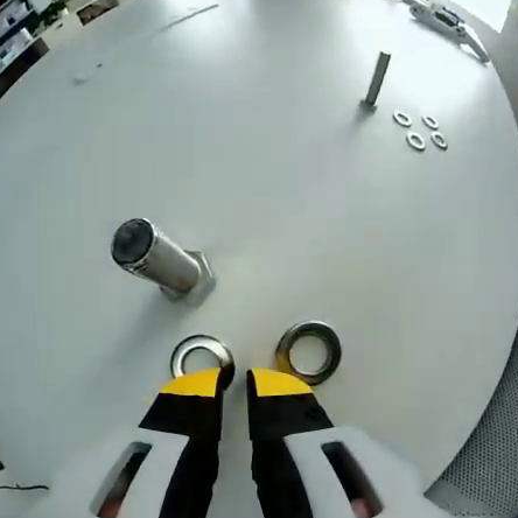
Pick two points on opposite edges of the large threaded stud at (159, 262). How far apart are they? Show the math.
Actual span ≈ 1.6 cm
Edge pixels: (150, 280), (172, 241)
Span in pixels = √((172 - 150)² + (280 - 241)²) = 45 px
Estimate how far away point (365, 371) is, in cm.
11.3
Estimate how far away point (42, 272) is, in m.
0.16
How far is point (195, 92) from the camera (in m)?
0.18
